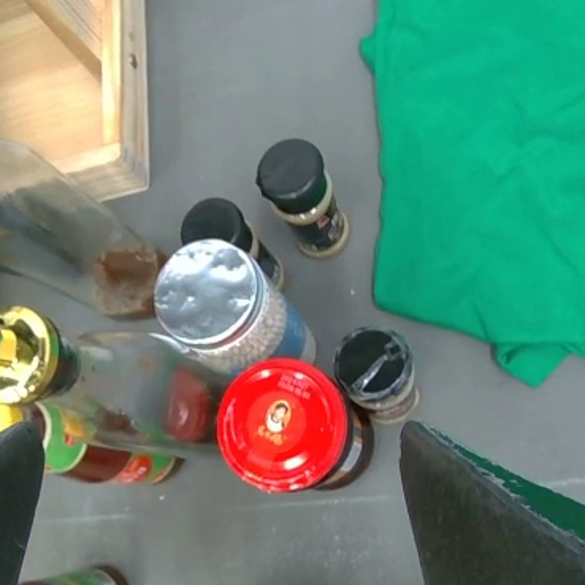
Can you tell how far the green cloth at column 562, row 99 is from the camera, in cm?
41.4 centimetres
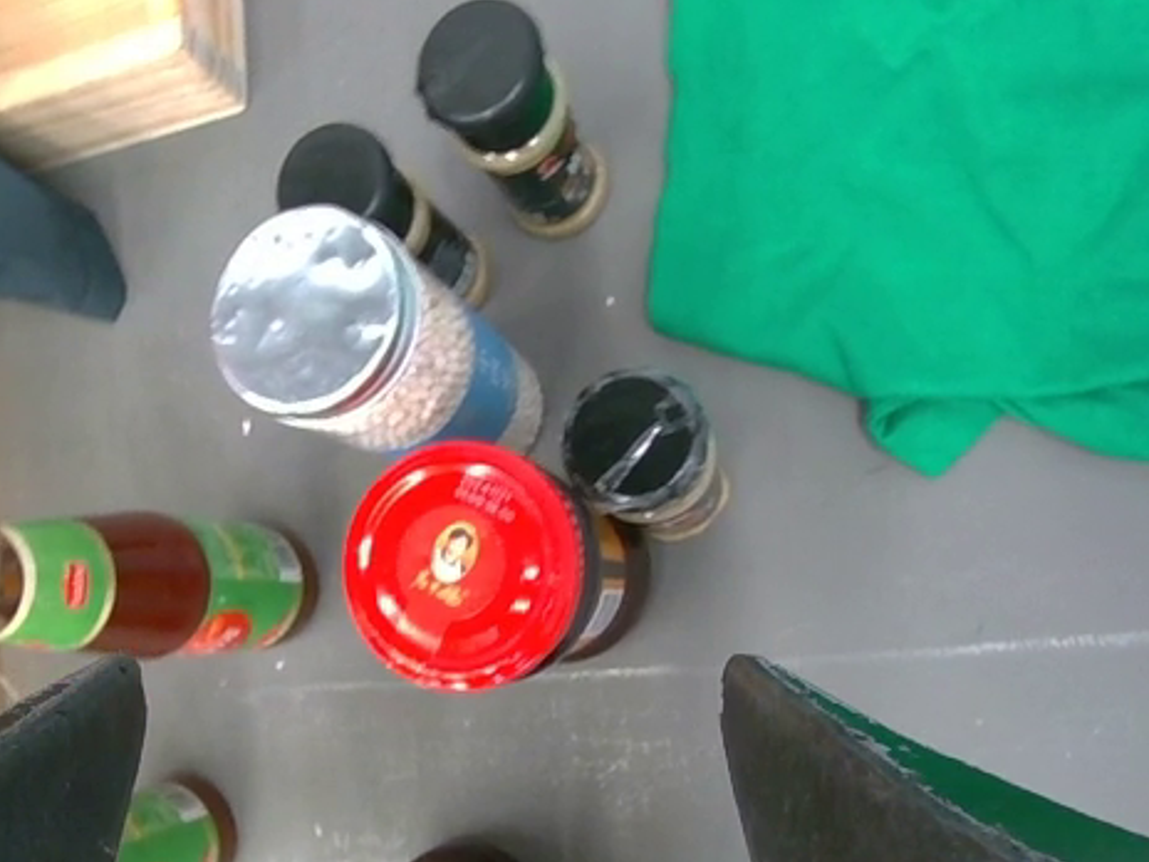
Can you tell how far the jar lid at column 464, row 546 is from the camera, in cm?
25.4 centimetres
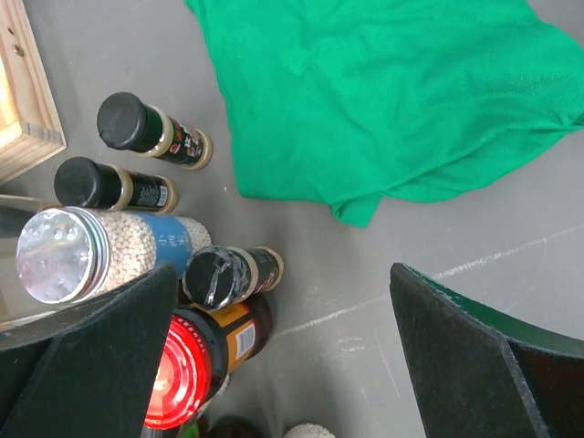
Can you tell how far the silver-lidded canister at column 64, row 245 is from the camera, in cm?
20.5 centimetres
